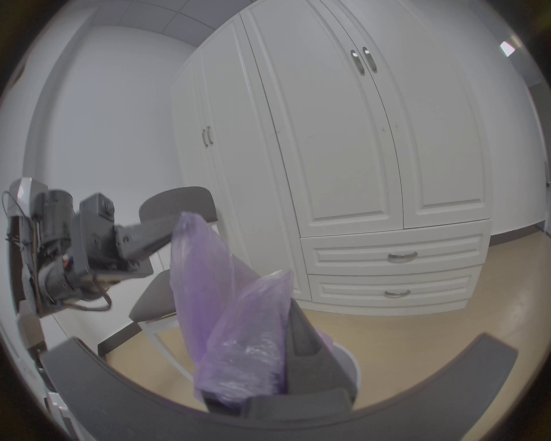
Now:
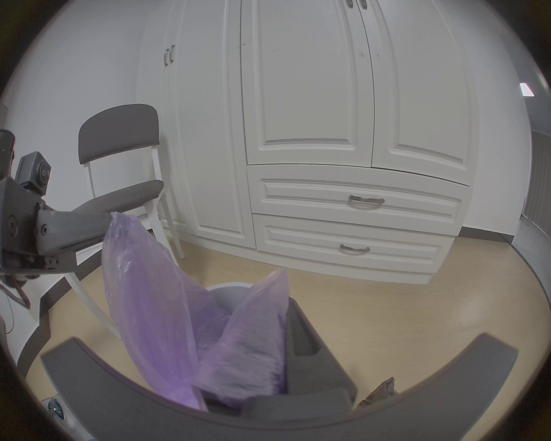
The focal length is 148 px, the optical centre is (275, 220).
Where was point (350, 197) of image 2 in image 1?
[389, 256]
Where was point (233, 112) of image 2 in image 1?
[282, 196]
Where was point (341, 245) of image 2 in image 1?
[385, 292]
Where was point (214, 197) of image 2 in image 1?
[272, 261]
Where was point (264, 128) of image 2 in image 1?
[311, 208]
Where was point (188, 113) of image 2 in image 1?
[240, 193]
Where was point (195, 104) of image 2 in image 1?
[244, 186]
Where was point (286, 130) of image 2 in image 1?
[330, 209]
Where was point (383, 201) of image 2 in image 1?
[416, 254]
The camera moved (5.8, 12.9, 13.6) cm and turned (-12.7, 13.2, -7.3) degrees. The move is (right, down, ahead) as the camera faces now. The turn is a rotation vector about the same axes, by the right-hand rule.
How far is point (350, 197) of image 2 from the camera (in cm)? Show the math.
Match in image 1: (389, 256)
Lens distortion: too large to triangulate
Depth by eye ≈ 41.6 cm
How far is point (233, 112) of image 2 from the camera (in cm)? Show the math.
Match in image 1: (282, 196)
Lens distortion: too large to triangulate
Depth by eye ≈ 42.8 cm
